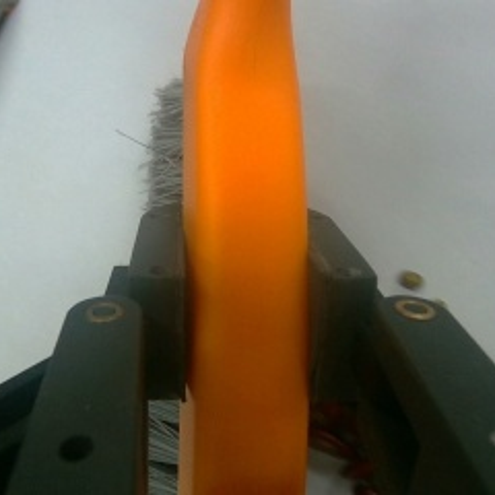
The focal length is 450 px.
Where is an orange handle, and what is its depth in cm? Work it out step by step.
Pixel: (244, 409)
Endpoints: (188, 246), (306, 248)
Size in pixels = sqrt((306 - 188)^2 + (248 - 246)^2) = 118 px
Real size: about 2.1 cm
Distance = focal length * real size / size in pixels = 450 * 2.1 / 118 = 8.0 cm
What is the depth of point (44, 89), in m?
0.177
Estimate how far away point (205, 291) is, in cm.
8.0
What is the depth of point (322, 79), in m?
0.141
